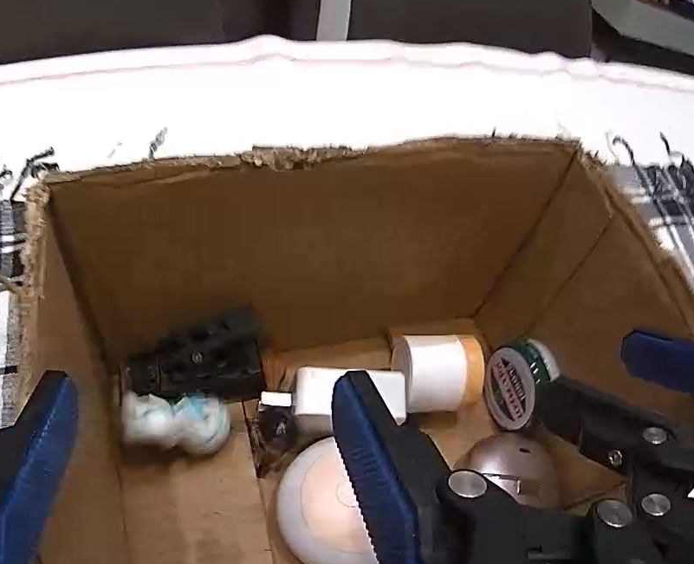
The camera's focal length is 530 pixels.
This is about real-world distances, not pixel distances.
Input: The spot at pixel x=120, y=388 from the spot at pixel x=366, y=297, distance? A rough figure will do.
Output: As the crow flies, the spot at pixel x=120, y=388 to the spot at pixel x=366, y=297 is 0.13 meters.
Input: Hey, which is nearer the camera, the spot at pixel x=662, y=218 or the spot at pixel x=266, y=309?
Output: In this photo, of the spot at pixel x=662, y=218 and the spot at pixel x=266, y=309, the one closer to the camera is the spot at pixel x=266, y=309.
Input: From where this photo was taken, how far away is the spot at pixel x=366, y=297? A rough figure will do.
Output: The range from the camera to the spot at pixel x=366, y=297 is 0.27 meters.
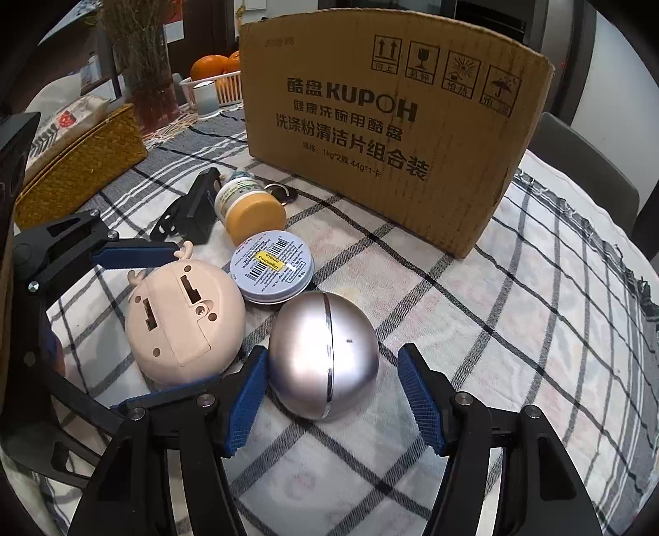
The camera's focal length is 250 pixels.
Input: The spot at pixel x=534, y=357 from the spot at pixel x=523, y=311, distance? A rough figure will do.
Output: As the crow flies, the spot at pixel x=534, y=357 to the spot at pixel x=523, y=311 is 0.04 meters.
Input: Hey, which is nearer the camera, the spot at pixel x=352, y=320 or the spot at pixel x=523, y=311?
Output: In this photo, of the spot at pixel x=352, y=320 and the spot at pixel x=523, y=311, the one closer to the camera is the spot at pixel x=352, y=320.
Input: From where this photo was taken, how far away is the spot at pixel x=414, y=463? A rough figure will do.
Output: The range from the camera to the spot at pixel x=414, y=463 is 0.10 meters.
